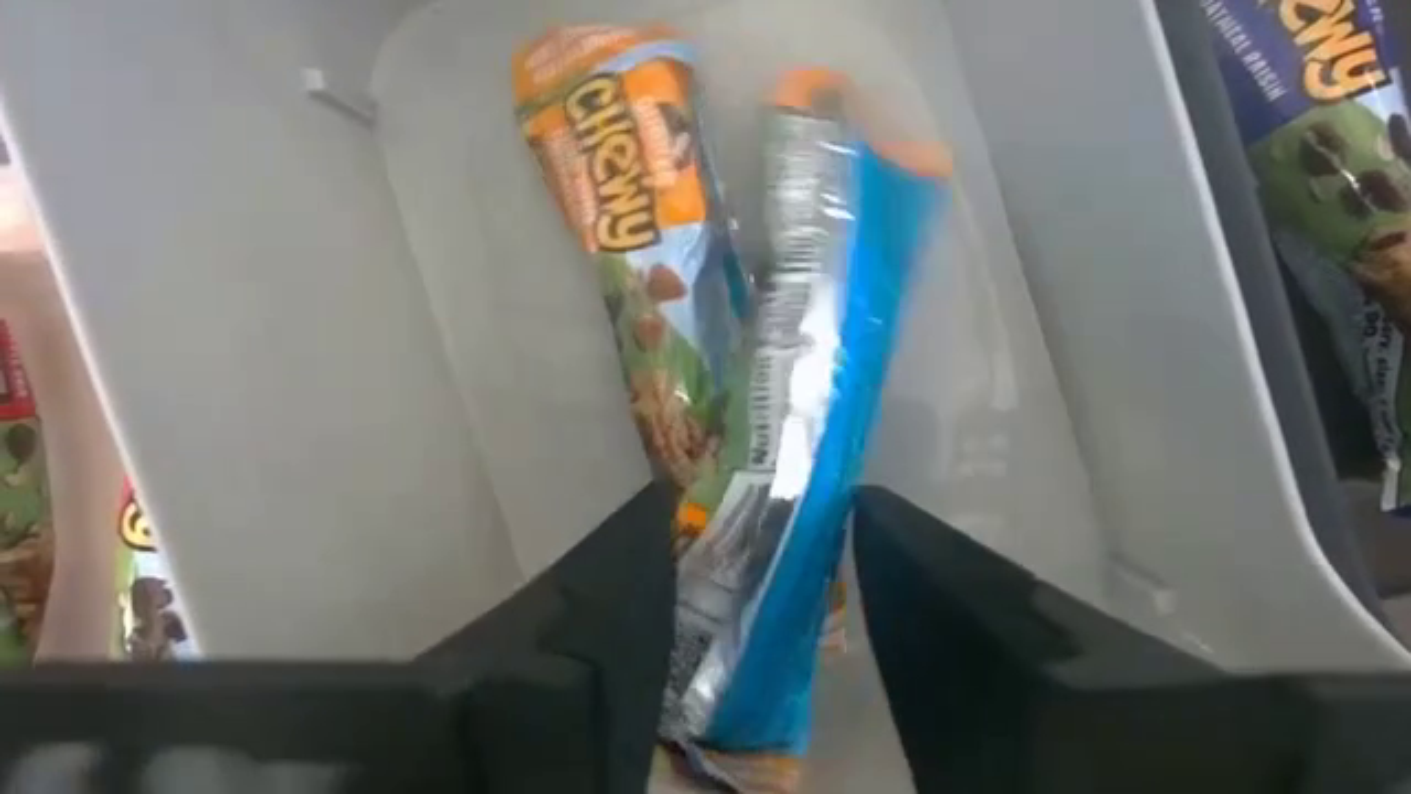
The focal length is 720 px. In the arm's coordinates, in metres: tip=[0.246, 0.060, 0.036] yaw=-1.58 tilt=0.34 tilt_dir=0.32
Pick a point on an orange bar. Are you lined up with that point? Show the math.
Orange bar: at (629, 243)
Spot straight below the gripper: (771, 519)
Offset right in the picture ≈ -0.026 m
Offset up in the picture ≈ 0.045 m
Picture right, in the arm's axes = (cos(yaw), sin(yaw)) = (cos(-1.58), sin(-1.58)) = (-0.009, -1.000)
Picture up, in the arm's axes = (-sin(yaw), cos(yaw)) = (1.000, -0.009)
Move = offset right × picture right + offset up × picture up = -0.026 × (-0.009, -1.000) + 0.045 × (1.000, -0.009) = (0.045, 0.026) m
New position = tip + move = (0.246, 0.060) + (0.045, 0.026) = (0.291, 0.086) m
Length of the move = √(0.045² + 0.026²) = 0.052 m
Lined up (within 0.02 m)? 0.052 ≥ 0.02, so no
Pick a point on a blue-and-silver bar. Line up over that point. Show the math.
Blue-and-silver bar: at (805, 420)
Spot straight below the gripper: (771, 519)
Offset right in the picture ≈ 0.005 m
Offset up in the picture ≈ 0.015 m
Picture right, in the arm's axes = (cos(yaw), sin(yaw)) = (cos(-1.58), sin(-1.58)) = (-0.009, -1.000)
Picture up, in the arm's axes = (-sin(yaw), cos(yaw)) = (1.000, -0.009)
Move = offset right × picture right + offset up × picture up = 0.005 × (-0.009, -1.000) + 0.015 × (1.000, -0.009) = (0.015, -0.005) m
New position = tip + move = (0.246, 0.060) + (0.015, -0.005) = (0.261, 0.055) m
Length of the move = √(0.015² + (-0.005)²) = 0.016 m
Lined up to begin with (within 0.02 m)? 0.016 < 0.02, so yes
